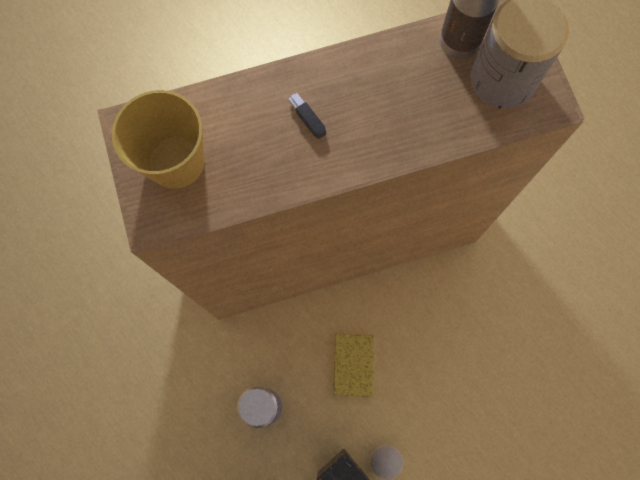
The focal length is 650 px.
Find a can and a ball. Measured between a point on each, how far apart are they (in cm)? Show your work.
Can: pixel (259, 407), depth ~ 105.5 cm
Ball: pixel (386, 462), depth ~ 109.3 cm
Difference in the image plane ~ 23.5 cm
Depth difference = 109.3 - 105.5 = 3.8 cm
Straight-line distance = sqrt(difference in the image plane**2 + depth difference**2) = sqrt(23.5**2 + 3.8**2) = 23.8 cm
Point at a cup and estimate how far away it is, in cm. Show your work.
Pixel: (160, 138)
Edges: (158, 90), (158, 183)
Span in the image = 183 - 90 = 93 px
Real span ~ 9.3 cm
Depth = focal length * real span / span in the image = 650 * 9.3 / 93 = 65.0 cm
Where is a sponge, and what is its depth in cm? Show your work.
Pixel: (354, 365)
Edges: (353, 334), (353, 395)
Span in the image = 395 - 334 = 61 px
Real span ~ 10.8 cm
Depth = focal length * real span / span in the image = 650 * 10.8 / 61 = 115.1 cm
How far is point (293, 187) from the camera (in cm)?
70.4
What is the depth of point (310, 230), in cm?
80.8
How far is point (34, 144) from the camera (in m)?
1.307
